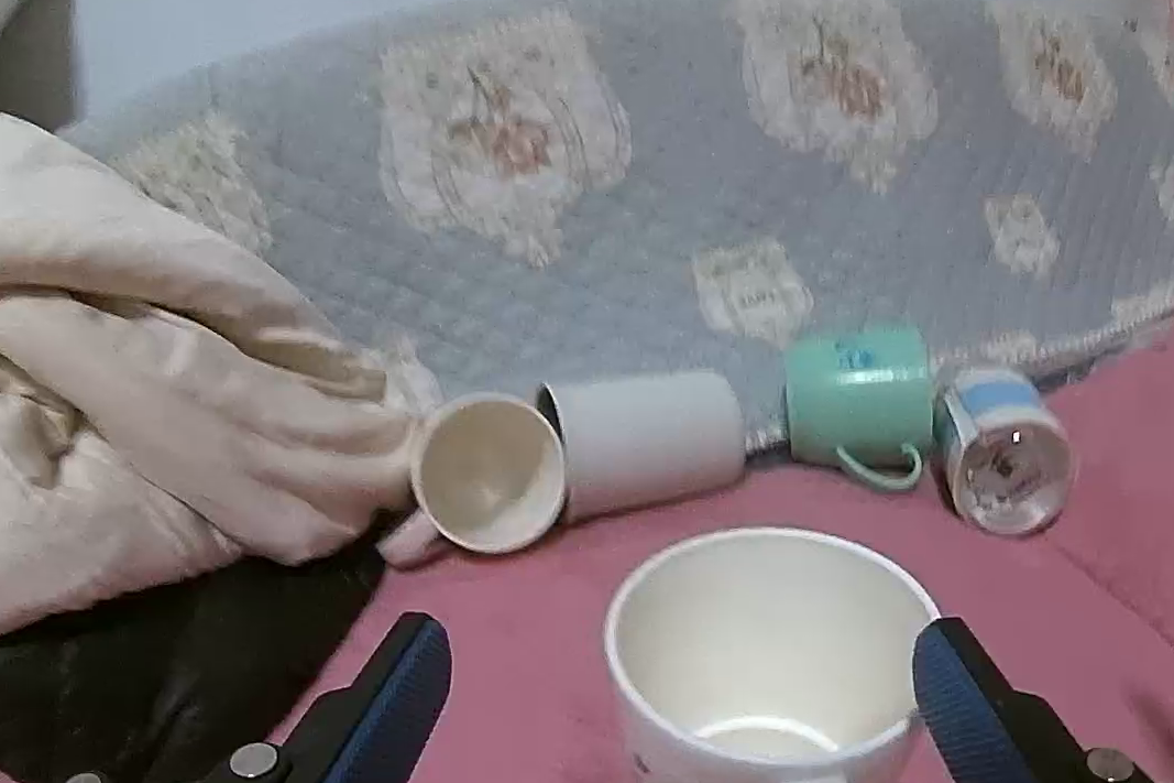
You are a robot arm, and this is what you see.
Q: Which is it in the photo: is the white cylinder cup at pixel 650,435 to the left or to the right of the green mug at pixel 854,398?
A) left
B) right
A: A)
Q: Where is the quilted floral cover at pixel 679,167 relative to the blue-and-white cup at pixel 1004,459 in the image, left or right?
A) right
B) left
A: B)
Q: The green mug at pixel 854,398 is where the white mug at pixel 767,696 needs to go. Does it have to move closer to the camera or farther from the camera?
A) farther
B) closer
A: A)
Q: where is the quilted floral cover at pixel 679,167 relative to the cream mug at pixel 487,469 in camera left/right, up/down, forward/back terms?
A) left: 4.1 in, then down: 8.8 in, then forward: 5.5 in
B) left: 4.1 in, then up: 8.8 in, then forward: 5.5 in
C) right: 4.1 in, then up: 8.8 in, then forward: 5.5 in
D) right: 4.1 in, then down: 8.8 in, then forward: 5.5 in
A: C)
